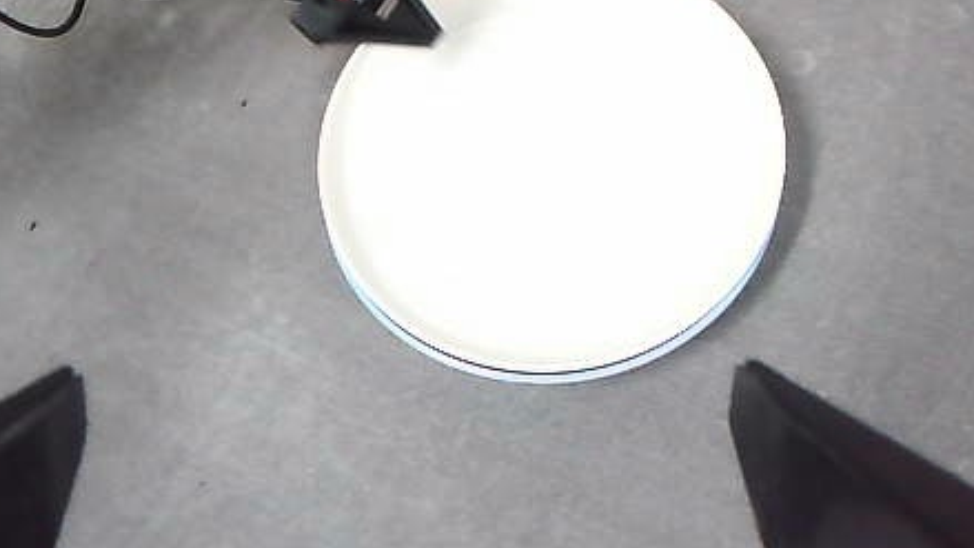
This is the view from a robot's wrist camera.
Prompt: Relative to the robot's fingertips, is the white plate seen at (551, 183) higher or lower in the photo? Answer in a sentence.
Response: The white plate seen at (551, 183) is higher in the photo.

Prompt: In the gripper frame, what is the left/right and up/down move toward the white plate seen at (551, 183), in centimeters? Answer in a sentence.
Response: Aligning the claw with the white plate seen at (551, 183) in the gripper's own frame takes 6.6 cm right and 10.8 cm down.

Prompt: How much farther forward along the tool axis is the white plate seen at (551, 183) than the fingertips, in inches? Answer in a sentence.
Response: The approach depth from the fingertips to the white plate seen at (551, 183) is about 12.8 in.

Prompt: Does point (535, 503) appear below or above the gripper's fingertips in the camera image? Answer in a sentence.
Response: Point (535, 503) appears below the gripper's fingertips in the camera image.

